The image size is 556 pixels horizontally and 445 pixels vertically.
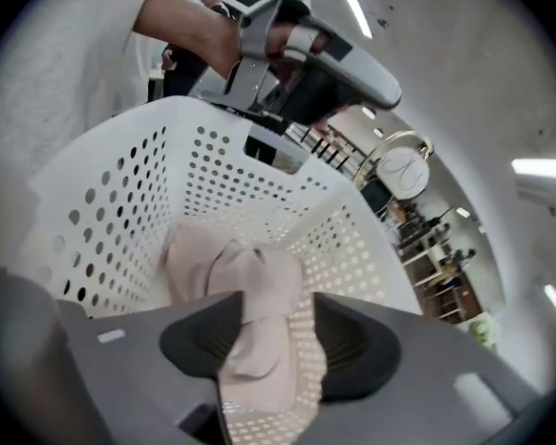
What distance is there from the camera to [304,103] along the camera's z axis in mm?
129

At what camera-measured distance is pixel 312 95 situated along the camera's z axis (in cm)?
12.0

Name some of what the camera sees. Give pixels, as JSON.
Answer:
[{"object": "basket wall", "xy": [116, 222]}, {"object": "laundry", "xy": [244, 286]}]

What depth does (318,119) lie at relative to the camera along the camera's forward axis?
0.134m

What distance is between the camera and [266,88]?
104 millimetres

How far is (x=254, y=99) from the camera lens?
4.46 inches

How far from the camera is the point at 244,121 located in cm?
15.4

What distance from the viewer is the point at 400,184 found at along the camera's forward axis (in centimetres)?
27.0

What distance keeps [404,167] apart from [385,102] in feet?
0.825

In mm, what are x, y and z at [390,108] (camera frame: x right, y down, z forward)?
(103, -104, 90)

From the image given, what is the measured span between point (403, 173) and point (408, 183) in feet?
0.088

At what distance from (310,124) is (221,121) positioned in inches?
4.40

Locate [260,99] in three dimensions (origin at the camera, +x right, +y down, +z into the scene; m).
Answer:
(-0.017, -0.120, 0.114)

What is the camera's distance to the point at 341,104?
113mm

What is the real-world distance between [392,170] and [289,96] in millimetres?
293
